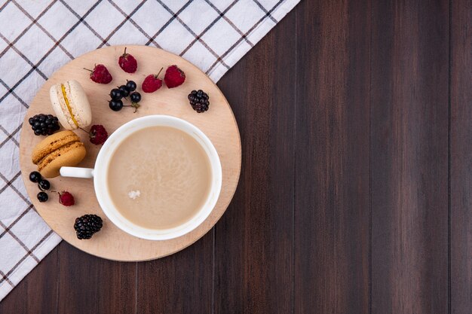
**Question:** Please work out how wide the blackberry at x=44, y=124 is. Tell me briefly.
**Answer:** Around 0.018 m across.

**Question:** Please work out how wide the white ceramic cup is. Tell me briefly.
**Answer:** Around 0.105 m across.

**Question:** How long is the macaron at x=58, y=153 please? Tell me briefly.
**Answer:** Looks like 0.045 m.

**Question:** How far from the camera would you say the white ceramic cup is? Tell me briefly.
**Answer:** 0.593 m, roughly.

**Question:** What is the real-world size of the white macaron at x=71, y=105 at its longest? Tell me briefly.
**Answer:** Roughly 0.043 m at its longest.

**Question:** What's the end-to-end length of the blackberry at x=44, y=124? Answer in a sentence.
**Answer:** It's 0.027 m long.

